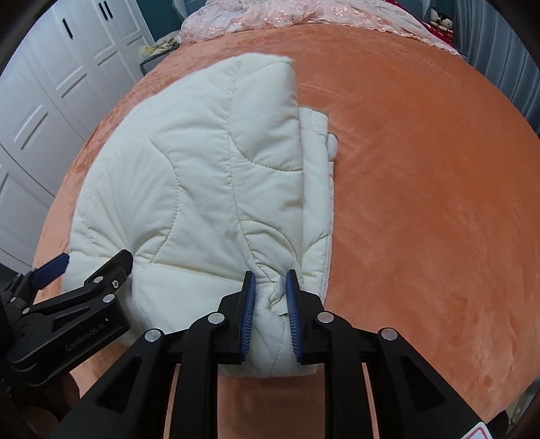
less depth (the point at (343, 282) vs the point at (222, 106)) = point at (222, 106)
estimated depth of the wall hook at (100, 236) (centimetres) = not found
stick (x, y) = not in this picture
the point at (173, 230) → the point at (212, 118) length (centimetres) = 9
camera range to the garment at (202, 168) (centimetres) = 13
